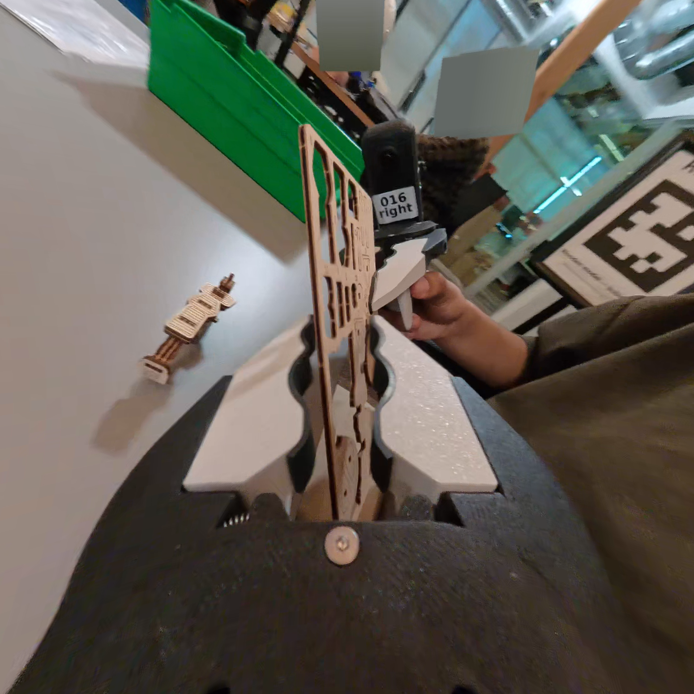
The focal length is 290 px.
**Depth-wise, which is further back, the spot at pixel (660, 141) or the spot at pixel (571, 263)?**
the spot at pixel (660, 141)

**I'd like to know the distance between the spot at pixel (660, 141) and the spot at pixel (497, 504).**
4346 mm

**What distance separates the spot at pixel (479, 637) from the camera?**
41 mm

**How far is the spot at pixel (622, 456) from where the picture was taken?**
214 mm

